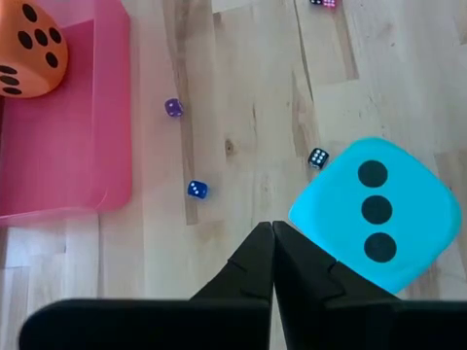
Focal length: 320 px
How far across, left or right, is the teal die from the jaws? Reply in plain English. Roughly 6.6cm right.
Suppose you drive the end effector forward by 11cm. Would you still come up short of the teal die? no
